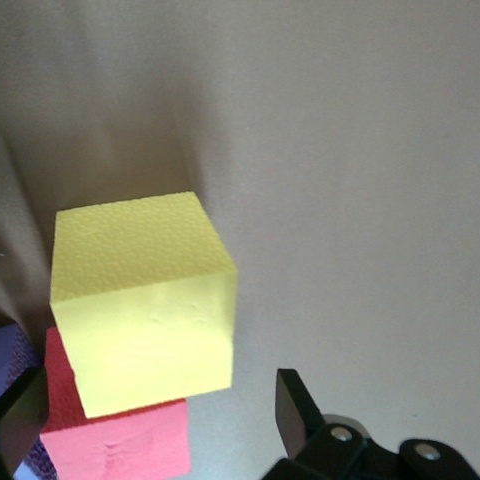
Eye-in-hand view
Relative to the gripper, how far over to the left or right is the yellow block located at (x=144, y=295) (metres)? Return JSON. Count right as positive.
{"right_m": -0.003}
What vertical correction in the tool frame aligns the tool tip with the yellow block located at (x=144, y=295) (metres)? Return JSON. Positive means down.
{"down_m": -0.049}
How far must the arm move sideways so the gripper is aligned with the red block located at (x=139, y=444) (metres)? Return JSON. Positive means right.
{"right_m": -0.010}
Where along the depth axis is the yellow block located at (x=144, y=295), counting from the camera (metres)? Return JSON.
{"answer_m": 0.124}
